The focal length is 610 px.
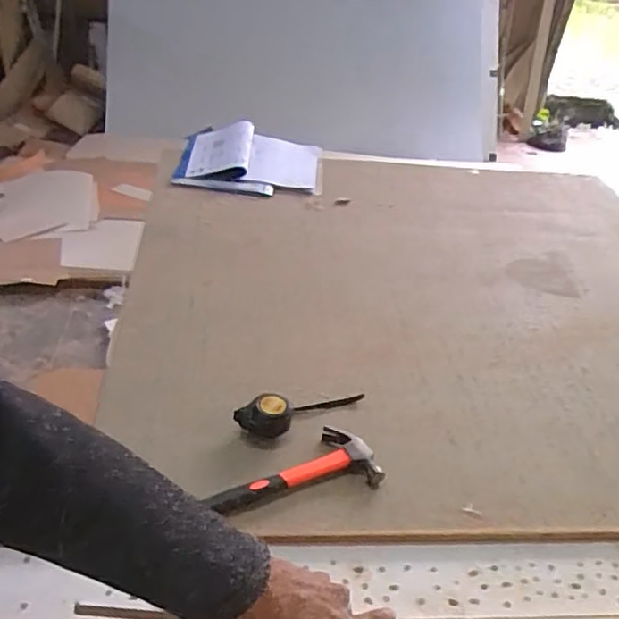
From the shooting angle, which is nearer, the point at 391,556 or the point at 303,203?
the point at 391,556

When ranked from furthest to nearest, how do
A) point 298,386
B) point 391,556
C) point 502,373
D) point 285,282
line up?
point 285,282, point 502,373, point 298,386, point 391,556

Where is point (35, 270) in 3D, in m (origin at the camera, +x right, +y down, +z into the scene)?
(-1.040, -0.149, 2.283)

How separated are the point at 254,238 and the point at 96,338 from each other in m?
1.090

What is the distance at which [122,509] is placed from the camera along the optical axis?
39.7cm

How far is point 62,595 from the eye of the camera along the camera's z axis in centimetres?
58.4

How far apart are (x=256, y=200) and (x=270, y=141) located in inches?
11.54

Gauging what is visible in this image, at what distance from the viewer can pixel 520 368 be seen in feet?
3.289

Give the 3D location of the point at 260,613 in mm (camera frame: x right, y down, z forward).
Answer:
(-39, 240, 477)

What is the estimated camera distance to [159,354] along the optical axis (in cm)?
94.0

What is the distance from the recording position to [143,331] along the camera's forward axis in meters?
0.994

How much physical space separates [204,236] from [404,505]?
707 millimetres

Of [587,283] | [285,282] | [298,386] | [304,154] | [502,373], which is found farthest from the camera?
[304,154]

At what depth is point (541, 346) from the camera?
1.052m

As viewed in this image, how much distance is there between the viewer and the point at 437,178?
1.557 meters

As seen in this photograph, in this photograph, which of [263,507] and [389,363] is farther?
[389,363]

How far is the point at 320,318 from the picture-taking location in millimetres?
1029

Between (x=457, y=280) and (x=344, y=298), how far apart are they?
23.7 cm

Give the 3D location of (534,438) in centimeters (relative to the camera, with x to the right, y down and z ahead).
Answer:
(31.6, 18.1, 86.7)

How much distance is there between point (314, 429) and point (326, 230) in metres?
0.548

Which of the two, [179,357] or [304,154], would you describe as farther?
[304,154]

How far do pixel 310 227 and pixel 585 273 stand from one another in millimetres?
565

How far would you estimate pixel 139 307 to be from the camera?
1.050 metres
